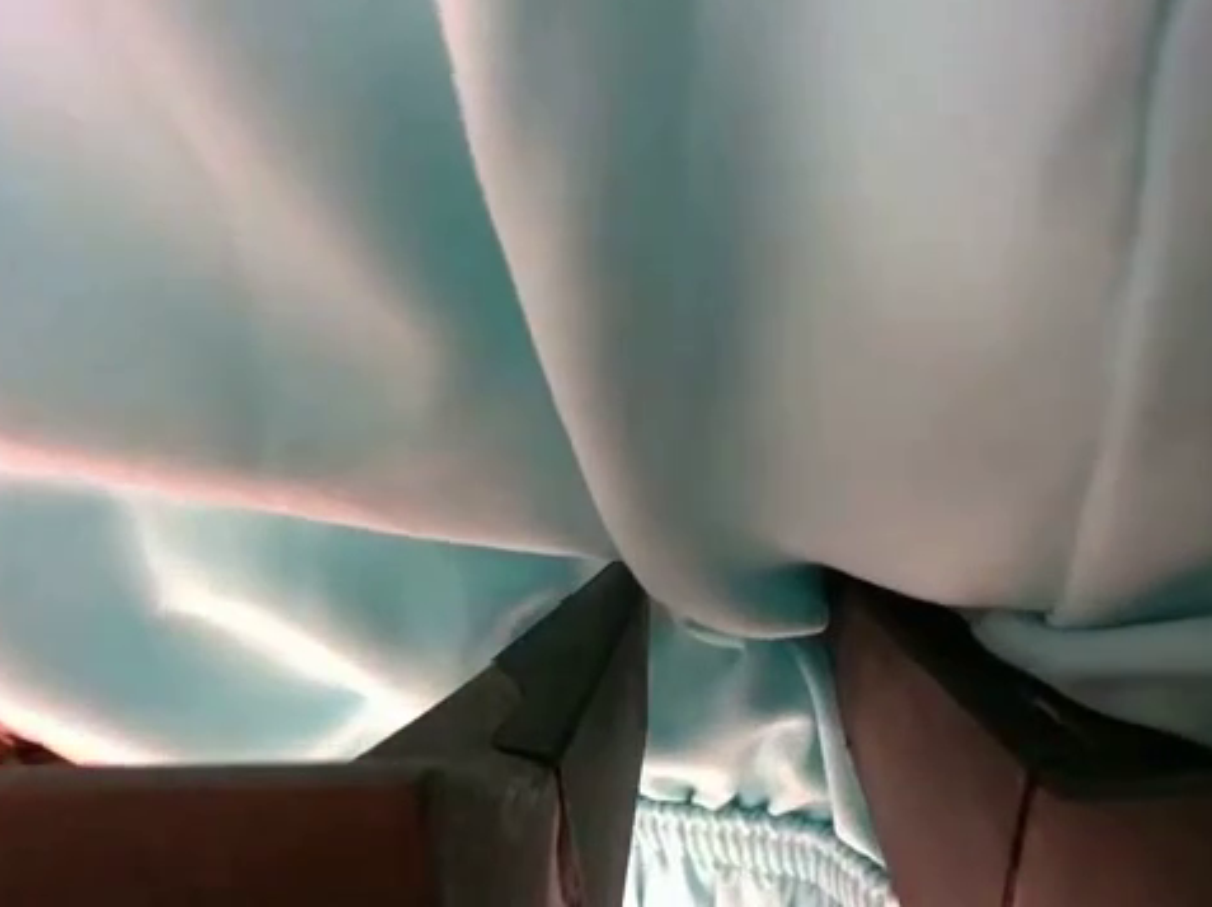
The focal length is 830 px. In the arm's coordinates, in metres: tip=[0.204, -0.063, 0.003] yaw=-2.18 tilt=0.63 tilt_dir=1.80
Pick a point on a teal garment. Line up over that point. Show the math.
Teal garment: at (730, 603)
Spot straight below the gripper: (736, 601)
Offset right in the picture ≈ 0.001 m
Offset up in the picture ≈ 0.008 m
Picture right, in the arm's axes = (cos(yaw), sin(yaw)) = (cos(-2.18), sin(-2.18)) = (-0.572, -0.820)
Picture up, in the arm's axes = (-sin(yaw), cos(yaw)) = (0.820, -0.572)
Move = offset right × picture right + offset up × picture up = 0.001 × (-0.572, -0.820) + 0.008 × (0.820, -0.572) = (0.006, -0.005) m
New position = tip + move = (0.204, -0.063) + (0.006, -0.005) = (0.210, -0.068) m
Length of the move = √(0.006² + (-0.005)²) = 0.008 m
Lined up before moving (within 0.02 m)? 0.008 < 0.02, so yes
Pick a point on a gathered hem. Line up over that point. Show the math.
Gathered hem: at (730, 852)
Spot straight below the gripper: (736, 601)
Offset right in the picture ≈ 0.009 m
Offset up in the picture ≈ -0.028 m
Picture right, in the arm's axes = (cos(yaw), sin(yaw)) = (cos(-2.18), sin(-2.18)) = (-0.572, -0.820)
Picture up, in the arm's axes = (-sin(yaw), cos(yaw)) = (0.820, -0.572)
Move = offset right × picture right + offset up × picture up = 0.009 × (-0.572, -0.820) + (-0.028) × (0.820, -0.572) = (-0.028, 0.009) m
New position = tip + move = (0.204, -0.063) + (-0.028, 0.009) = (0.176, -0.054) m
Length of the move = √((-0.028)² + 0.009²) = 0.029 m
Lined up before moving (within 0.02 m)? 0.029 ≥ 0.02, so no
